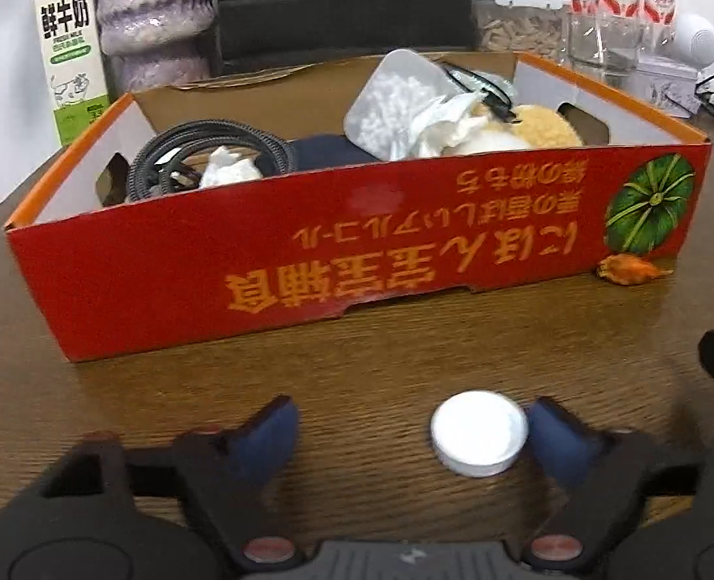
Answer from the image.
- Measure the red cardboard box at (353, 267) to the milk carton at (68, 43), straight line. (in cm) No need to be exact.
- As the crow flies, the red cardboard box at (353, 267) to the milk carton at (68, 43) is 48 cm.
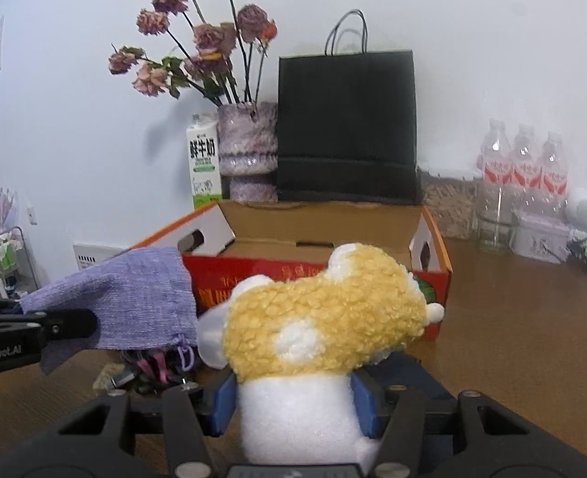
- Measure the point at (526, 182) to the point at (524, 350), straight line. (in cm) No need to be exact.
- As the crow flies, the point at (526, 182) to the point at (524, 350) is 40 cm.
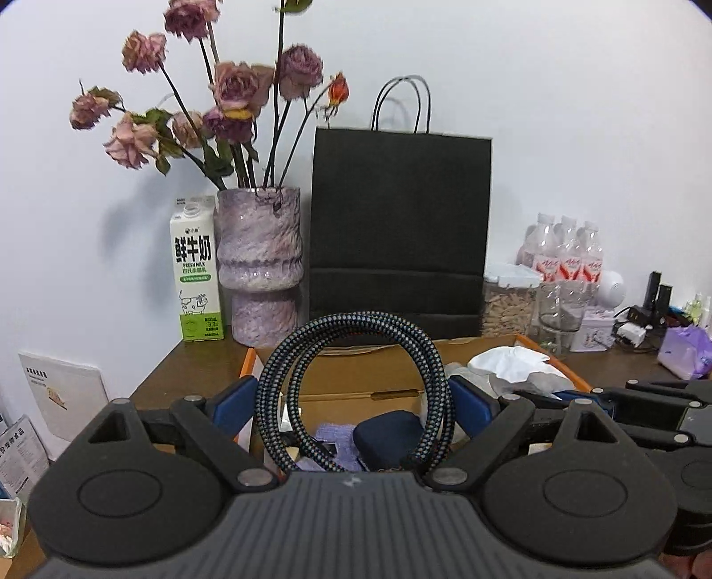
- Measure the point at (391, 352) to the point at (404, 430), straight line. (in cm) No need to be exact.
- As the crow flies, the point at (391, 352) to the point at (404, 430) is 11 cm.
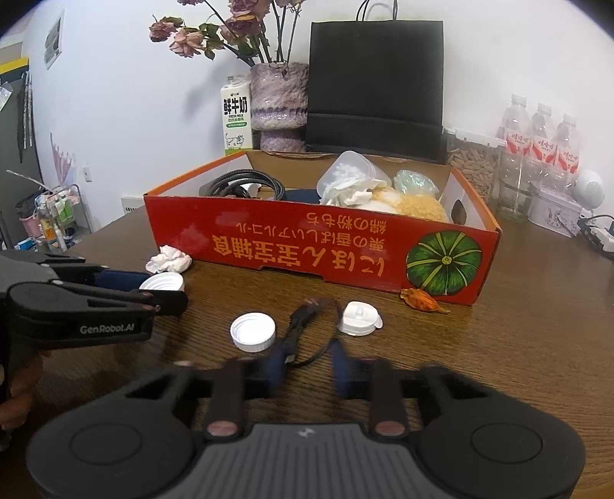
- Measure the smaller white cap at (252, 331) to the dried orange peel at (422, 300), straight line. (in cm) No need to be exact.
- As the crow flies, the smaller white cap at (252, 331) to the dried orange peel at (422, 300) is 13 cm.
